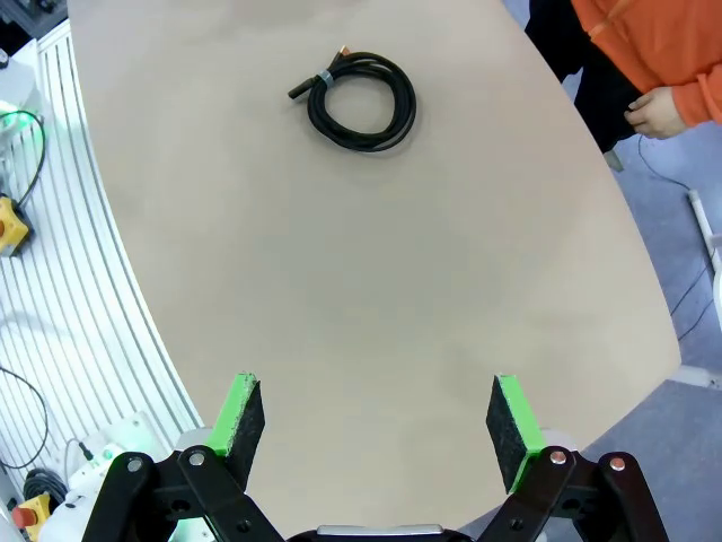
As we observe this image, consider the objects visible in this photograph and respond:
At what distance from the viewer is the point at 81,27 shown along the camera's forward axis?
17.67 inches

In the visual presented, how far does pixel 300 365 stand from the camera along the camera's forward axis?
0.437 meters

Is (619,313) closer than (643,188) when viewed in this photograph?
Yes

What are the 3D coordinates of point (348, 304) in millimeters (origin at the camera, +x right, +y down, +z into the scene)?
(-16, 27, 444)

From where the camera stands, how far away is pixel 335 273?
44.5 centimetres

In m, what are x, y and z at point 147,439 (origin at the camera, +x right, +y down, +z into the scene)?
(-0.334, 0.249, 0.547)

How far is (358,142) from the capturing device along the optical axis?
441 millimetres

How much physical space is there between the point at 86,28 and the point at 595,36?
0.877 metres

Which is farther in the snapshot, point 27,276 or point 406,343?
point 27,276

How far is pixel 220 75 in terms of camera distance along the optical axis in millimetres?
453

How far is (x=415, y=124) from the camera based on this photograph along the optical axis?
461 mm

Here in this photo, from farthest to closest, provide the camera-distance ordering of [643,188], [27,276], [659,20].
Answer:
1. [643,188]
2. [27,276]
3. [659,20]

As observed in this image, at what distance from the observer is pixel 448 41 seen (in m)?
0.471

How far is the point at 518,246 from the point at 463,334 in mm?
122

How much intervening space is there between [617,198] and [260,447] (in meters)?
0.546

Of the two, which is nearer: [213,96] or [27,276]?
[213,96]

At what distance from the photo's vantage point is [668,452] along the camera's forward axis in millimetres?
1335

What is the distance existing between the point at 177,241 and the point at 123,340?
0.818 feet

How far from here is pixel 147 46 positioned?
451 mm

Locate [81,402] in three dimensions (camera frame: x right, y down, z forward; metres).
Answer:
(-0.469, 0.205, 0.555)

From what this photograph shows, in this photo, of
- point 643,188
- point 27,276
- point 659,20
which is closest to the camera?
point 659,20

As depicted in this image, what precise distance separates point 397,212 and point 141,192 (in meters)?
0.306

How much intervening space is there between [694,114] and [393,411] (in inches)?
26.26
